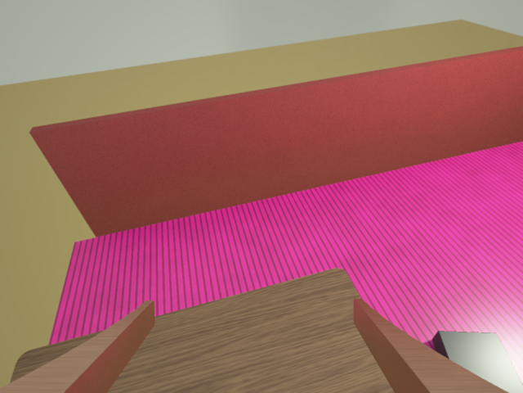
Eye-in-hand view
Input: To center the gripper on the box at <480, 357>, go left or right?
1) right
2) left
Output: 1)
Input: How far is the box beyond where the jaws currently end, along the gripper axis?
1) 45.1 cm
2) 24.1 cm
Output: 2)
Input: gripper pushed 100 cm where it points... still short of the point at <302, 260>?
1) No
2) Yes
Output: 1)
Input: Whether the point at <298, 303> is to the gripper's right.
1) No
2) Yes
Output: 2)
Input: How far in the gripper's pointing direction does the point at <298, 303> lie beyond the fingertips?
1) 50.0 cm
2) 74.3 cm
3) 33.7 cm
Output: 3)
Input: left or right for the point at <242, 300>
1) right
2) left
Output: 2)
